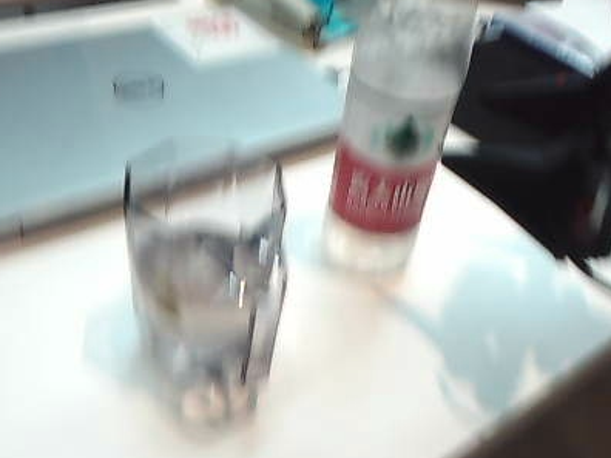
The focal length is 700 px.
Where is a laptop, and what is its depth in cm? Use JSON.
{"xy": [27, 133], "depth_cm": 49.7}
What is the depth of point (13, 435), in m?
0.341
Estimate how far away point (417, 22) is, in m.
0.359
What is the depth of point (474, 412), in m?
0.387
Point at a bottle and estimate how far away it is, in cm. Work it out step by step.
Location: (414, 40)
Edge pixels: (353, 51), (464, 79)
Span in pixels = sqrt((464 - 353)^2 + (79 - 51)^2) = 114 px
Real span ≈ 6.3 cm
Depth = focal length * real span / span in pixels = 700 * 6.3 / 114 = 38.7 cm
